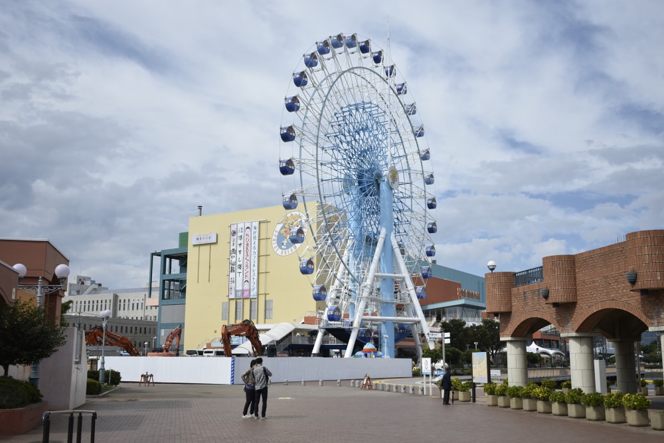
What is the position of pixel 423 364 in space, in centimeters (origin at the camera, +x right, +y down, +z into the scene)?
(471, 731, 3469)

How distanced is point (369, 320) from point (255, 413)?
3825 centimetres

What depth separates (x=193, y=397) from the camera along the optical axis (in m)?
31.3

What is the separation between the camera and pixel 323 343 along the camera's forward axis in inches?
3091

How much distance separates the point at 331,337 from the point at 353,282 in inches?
656

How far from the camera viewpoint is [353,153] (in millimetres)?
57438

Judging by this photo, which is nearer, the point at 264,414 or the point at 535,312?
the point at 264,414

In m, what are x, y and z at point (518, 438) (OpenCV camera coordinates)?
(4.50, 5.24, 16.36)

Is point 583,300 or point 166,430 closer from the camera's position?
point 166,430

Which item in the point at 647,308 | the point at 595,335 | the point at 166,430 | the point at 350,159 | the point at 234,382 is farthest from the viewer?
the point at 350,159

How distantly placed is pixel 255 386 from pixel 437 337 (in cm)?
4095

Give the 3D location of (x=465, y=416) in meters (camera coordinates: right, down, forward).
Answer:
(4.29, 6.30, 21.84)

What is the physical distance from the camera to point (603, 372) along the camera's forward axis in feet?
85.9

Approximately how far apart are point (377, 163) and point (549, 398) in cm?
3911

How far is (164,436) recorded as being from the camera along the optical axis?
16578 mm

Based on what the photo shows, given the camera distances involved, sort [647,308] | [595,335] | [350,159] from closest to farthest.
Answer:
[647,308], [595,335], [350,159]

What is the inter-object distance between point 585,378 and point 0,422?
19514 mm

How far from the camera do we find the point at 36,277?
28875mm

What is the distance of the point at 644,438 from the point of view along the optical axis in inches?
639

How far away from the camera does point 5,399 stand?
16.6 m

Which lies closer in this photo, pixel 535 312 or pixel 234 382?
pixel 535 312

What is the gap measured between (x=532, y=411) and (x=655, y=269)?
6.56m

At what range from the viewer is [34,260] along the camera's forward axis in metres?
28.8
